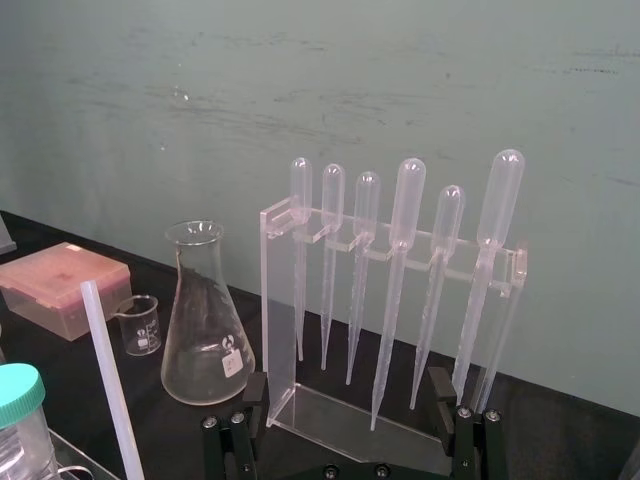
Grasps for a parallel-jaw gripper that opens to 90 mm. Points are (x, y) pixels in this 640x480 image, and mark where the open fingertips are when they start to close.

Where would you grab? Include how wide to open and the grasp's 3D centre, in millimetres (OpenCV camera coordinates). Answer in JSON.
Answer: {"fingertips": [[108, 337], [171, 322]], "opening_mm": 60, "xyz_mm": [-187, 86, 401]}

